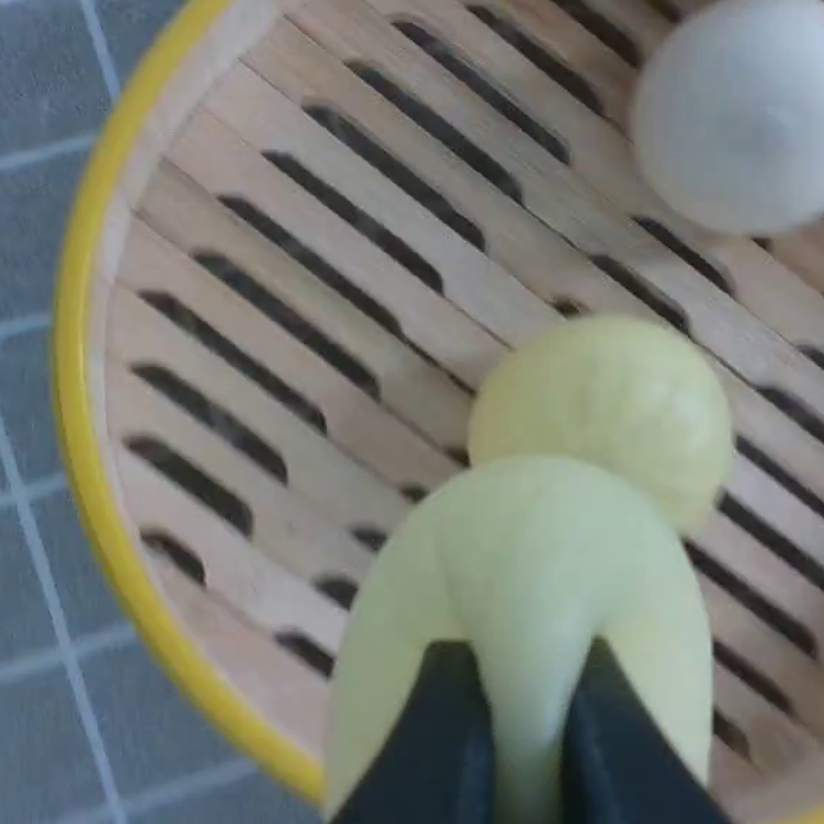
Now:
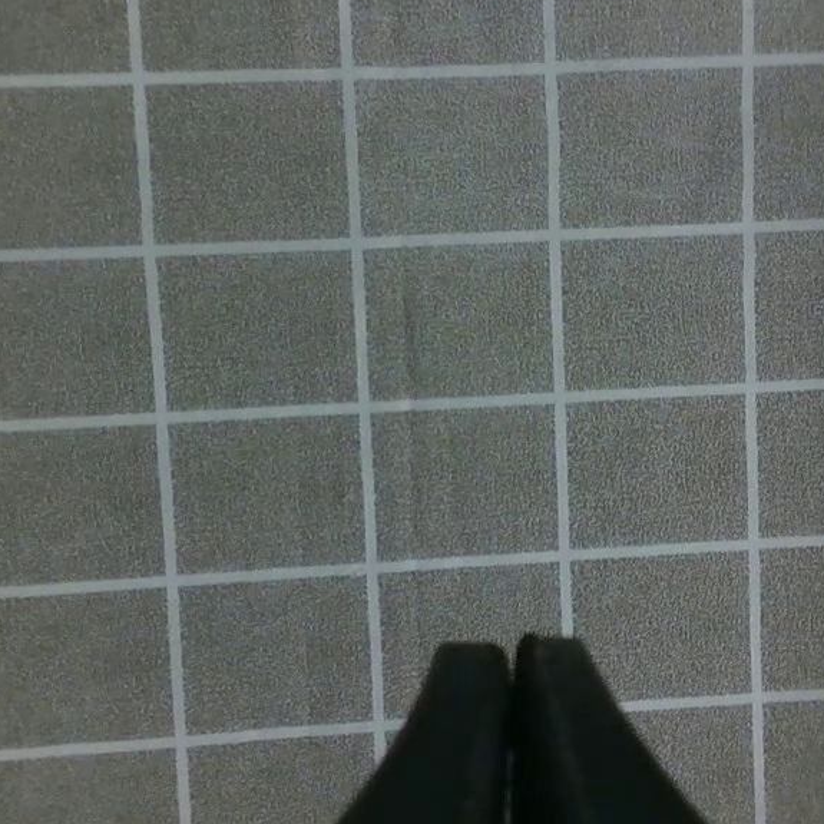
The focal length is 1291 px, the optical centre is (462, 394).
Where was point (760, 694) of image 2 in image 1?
out of view
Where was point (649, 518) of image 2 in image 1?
out of view
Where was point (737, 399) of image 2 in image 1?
out of view
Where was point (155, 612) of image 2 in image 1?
out of view
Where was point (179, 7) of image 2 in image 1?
out of view
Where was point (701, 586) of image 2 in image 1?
out of view
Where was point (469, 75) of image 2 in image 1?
out of view
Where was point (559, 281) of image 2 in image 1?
out of view
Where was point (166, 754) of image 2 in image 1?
out of view
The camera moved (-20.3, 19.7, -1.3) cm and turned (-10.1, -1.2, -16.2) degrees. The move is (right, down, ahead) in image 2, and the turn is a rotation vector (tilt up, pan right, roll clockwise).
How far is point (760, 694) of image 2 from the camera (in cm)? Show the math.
Same point in image 1: out of view, so can't triangulate
Depth ≈ 33.0 cm
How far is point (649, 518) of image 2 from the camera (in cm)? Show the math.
Same point in image 1: out of view, so can't triangulate
Depth ≈ 32.3 cm
